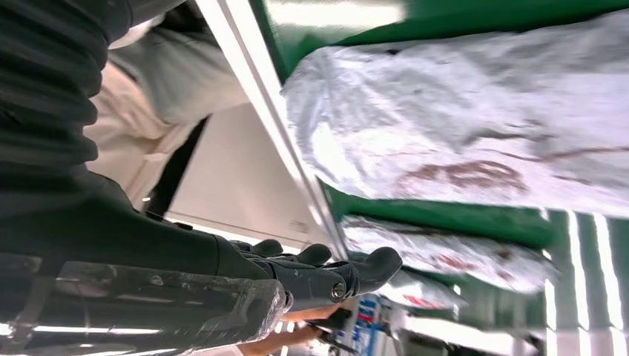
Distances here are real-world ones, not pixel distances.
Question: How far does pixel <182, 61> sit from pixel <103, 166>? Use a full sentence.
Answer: Pixel <103, 166> and pixel <182, 61> are 13.1 inches apart.

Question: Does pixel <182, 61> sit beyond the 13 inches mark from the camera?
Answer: yes

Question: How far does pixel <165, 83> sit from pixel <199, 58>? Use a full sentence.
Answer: A straight line from pixel <199, 58> to pixel <165, 83> would be 4.5 inches long.

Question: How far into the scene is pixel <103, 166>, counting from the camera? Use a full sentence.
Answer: The estimated depth of pixel <103, 166> from the camera is 31.7 inches.

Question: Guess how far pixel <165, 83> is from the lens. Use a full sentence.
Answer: Along the camera's viewing axis, pixel <165, 83> is 32.4 inches out.

